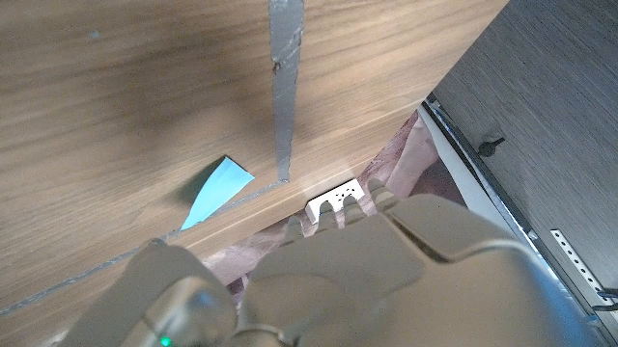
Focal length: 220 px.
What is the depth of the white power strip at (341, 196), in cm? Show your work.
True size ≈ 15.1 cm
Edges: (308, 214), (361, 186)
Size in pixels = √((361 - 308)² + (214 - 186)²) = 60 px
Depth = focal length × true size / size in pixels = 220 × 15.1 / 60 = 55.4 cm
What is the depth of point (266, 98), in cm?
15.0
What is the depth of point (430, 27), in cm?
17.3
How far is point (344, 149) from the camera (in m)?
0.330
